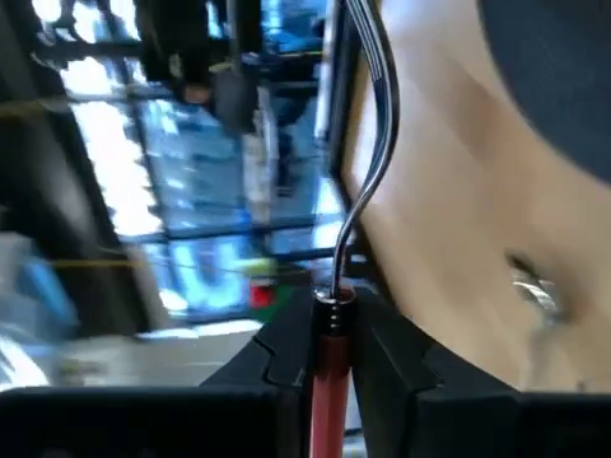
Along the viewing direction, how far away is the surface at (x=21, y=29)? Give it in cm. Round it. About 275cm from the camera.
depth from camera for the surface at (x=180, y=249)
Give it in cm. Round it. 401cm or so.
From the camera, how far is the surface at (x=233, y=120)? Give it in cm. Round it. About 234cm from the camera.
distance camera the surface at (x=71, y=162)
Give it in cm. Round it. Roughly 339cm.
depth from camera for the surface at (x=162, y=258)
Give it in cm. Round it. It's roughly 405cm from the lens.
